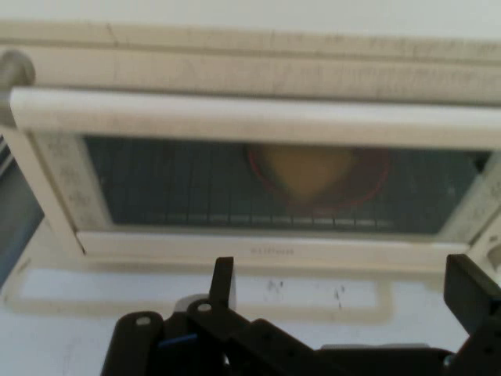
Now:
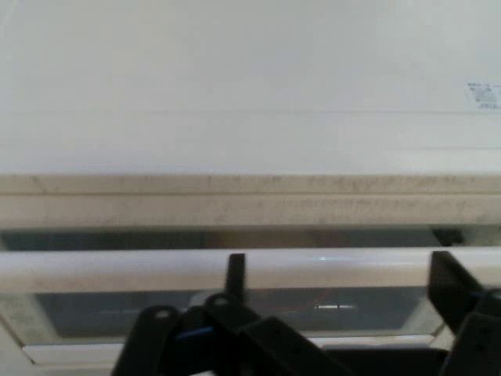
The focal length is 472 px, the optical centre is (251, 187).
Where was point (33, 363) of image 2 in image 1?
[84, 251]
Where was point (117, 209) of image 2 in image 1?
[181, 68]
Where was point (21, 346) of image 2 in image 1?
[75, 231]
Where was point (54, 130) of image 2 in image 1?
out of view
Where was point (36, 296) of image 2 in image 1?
[94, 176]
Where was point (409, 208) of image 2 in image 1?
[466, 81]
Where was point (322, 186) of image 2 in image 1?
[382, 50]
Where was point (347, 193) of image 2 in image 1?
[407, 59]
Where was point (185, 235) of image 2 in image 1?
hidden
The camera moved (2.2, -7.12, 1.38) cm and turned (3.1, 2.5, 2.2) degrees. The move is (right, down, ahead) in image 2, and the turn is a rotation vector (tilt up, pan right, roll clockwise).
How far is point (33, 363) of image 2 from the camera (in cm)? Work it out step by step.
In image 1: (84, 251)
Lens distortion: small
With the camera's turn undone = (84, 251) rotated by (-3.1, -2.5, -2.2) degrees = (62, 285)
Shift in y = 285 - 363 = -78 px
Pixels from centre = 285 - 187 = 98 px
Depth = (focal length * move down - pixels from centre * move ahead) / shift = (472 * (-7.12) - 98 * 1.38) / (-78) = (-3360.64 - 135.24) / (-78) = -3495.88 / (-78) = 44.8 cm
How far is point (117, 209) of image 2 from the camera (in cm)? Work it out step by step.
In image 1: (181, 68)
Lens distortion: small
With the camera's turn undone = (181, 68) rotated by (-3.1, -2.5, -2.2) degrees = (157, 97)
Shift in y = 97 - 209 = -112 px
Pixels from centre = 97 - 187 = -90 px
Depth = (focal length * move down - pixels from centre * move ahead) / shift = (472 * (-7.12) - (-90) * 1.38) / (-112) = (-3360.64 - (-124.2)) / (-112) = -3236.44 / (-112) = 28.9 cm
